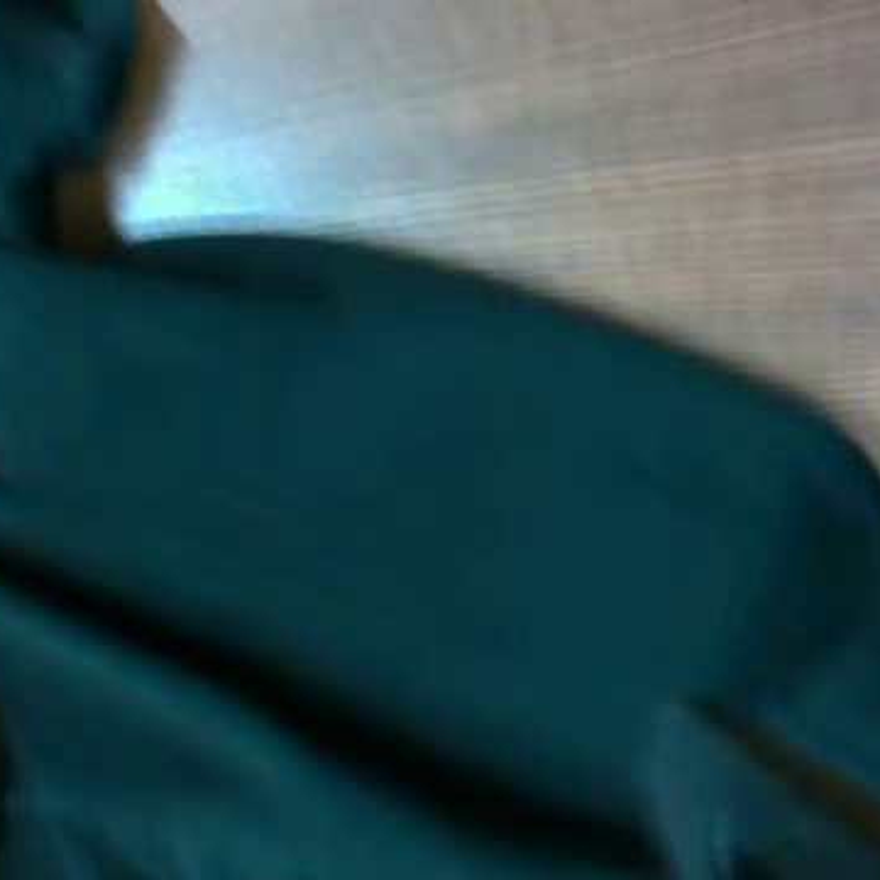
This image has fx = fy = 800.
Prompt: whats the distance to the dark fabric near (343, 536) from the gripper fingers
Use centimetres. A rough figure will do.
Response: Measured at the fingertips, my distance to the dark fabric near (343, 536) is 13 cm.

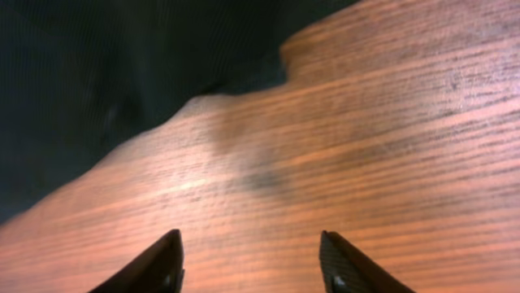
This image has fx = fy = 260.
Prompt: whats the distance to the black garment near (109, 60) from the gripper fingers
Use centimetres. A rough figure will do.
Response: Measured at the fingertips, my distance to the black garment near (109, 60) is 8 cm.

